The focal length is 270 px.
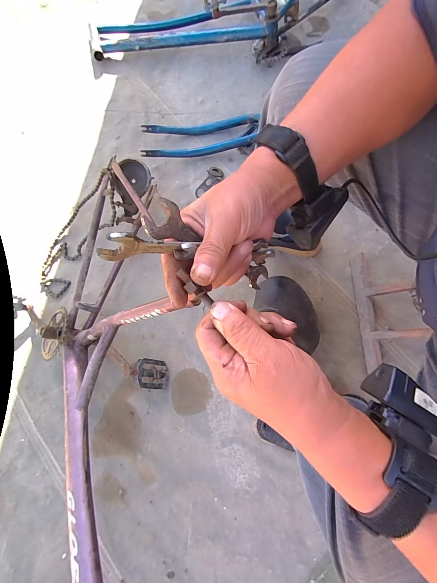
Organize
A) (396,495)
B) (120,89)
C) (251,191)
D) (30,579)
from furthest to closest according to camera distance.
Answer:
(120,89)
(30,579)
(251,191)
(396,495)

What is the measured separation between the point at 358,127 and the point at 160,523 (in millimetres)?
807

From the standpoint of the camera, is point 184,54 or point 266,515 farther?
point 184,54

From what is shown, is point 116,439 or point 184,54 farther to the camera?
point 184,54

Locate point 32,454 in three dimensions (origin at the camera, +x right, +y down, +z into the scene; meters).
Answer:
(-0.449, 0.394, 0.649)

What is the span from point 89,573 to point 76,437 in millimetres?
197

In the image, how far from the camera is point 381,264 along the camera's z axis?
701 millimetres

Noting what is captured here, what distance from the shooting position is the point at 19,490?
2.065ft

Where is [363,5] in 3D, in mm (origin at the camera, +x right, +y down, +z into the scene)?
(485, -960, 902)

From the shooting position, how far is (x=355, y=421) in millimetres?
204

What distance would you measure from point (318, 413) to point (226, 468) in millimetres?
558

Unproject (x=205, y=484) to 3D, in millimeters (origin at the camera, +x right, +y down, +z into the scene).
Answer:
(-30, 453, 628)

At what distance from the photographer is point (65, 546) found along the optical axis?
1.989ft

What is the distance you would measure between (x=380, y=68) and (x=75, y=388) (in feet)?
2.22

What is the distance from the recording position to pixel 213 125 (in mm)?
855

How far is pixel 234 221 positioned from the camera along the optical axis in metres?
0.21

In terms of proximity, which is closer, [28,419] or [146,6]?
[28,419]

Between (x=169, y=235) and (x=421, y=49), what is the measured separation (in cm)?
24.8

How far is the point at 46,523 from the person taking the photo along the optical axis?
2.018 ft

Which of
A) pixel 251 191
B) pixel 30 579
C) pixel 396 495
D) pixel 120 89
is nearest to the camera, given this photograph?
pixel 396 495

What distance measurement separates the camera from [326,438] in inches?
7.39

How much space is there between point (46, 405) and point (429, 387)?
2.601 ft

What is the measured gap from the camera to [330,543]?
11.70 inches
